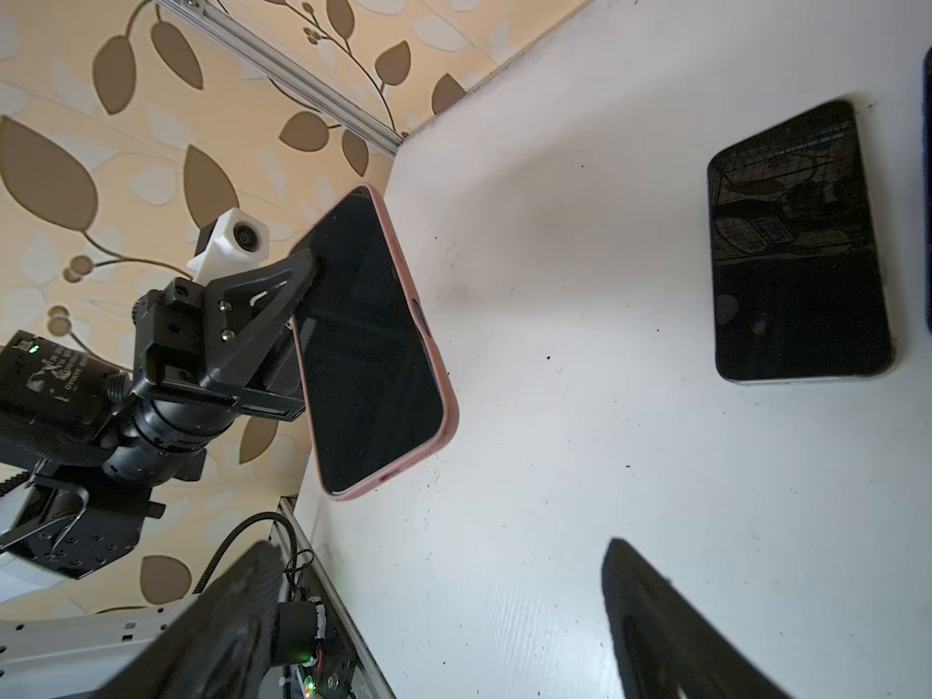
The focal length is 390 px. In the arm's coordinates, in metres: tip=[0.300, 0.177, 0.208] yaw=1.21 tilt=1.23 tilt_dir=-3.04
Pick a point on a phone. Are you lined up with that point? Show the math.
Phone: pixel (373, 339)
Going straight down, the gripper lands at: (733, 574)
Offset right in the picture ≈ -0.057 m
Offset up in the picture ≈ 0.089 m
Picture right, in the arm's axes = (cos(yaw), sin(yaw)) = (cos(1.21), sin(1.21)) = (0.353, 0.936)
Picture up, in the arm's axes = (-sin(yaw), cos(yaw)) = (-0.936, 0.353)
Move = offset right × picture right + offset up × picture up = -0.057 × (0.353, 0.936) + 0.089 × (-0.936, 0.353) = (-0.103, -0.022) m
Goal = tip + move = (0.300, 0.177) + (-0.103, -0.022) = (0.197, 0.155) m
Length of the move = √((-0.103)² + (-0.022)²) = 0.105 m
Lined up (within 0.02 m)? 0.105 ≥ 0.02, so no
